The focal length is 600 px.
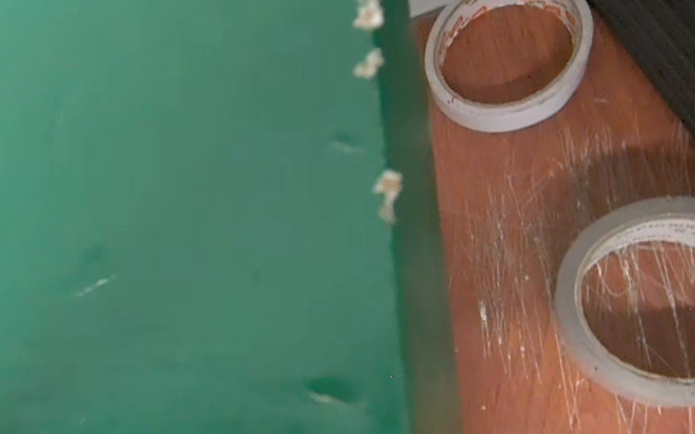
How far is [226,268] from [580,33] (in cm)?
38.1

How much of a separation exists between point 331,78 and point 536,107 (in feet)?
1.145

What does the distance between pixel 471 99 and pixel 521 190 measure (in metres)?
0.067

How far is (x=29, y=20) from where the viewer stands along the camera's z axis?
105 mm

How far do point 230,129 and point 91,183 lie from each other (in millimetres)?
25

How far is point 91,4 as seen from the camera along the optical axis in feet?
0.337

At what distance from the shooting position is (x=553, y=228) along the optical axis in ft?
1.375

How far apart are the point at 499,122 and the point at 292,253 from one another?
1.193 ft

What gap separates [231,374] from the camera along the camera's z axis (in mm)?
82

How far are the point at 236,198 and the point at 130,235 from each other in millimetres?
18

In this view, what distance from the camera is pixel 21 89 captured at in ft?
0.332

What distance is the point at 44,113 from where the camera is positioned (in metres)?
0.099

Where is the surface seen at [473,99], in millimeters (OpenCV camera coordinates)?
(76, -70, 452)

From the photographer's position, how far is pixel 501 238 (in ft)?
1.396

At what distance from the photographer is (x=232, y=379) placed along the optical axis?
0.270 ft

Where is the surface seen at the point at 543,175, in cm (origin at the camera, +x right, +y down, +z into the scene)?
(11.3, -2.1, 43.0)

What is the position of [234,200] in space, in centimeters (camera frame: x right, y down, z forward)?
(-1.7, -0.2, 8.8)

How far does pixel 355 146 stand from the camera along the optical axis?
8.8 centimetres
